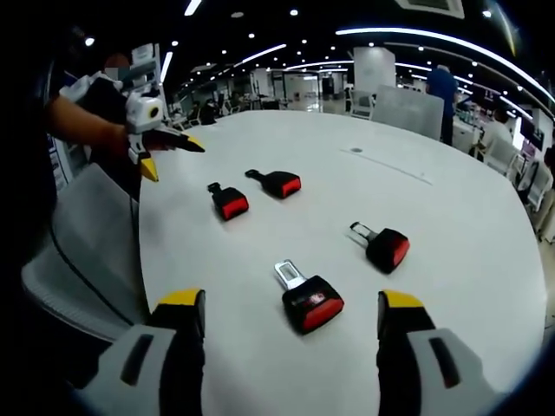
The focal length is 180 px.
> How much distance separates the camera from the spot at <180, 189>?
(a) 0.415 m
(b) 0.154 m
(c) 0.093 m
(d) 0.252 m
(a) 0.415 m
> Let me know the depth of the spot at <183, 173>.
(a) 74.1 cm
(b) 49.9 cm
(b) 49.9 cm
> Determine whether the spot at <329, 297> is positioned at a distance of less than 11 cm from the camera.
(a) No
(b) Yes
(a) No
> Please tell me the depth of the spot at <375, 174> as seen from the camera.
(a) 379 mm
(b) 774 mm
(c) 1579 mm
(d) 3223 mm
(a) 379 mm
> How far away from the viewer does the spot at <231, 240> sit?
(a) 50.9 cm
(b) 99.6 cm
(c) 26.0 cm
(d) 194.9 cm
(c) 26.0 cm
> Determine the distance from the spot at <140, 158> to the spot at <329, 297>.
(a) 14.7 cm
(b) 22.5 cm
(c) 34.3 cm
(c) 34.3 cm
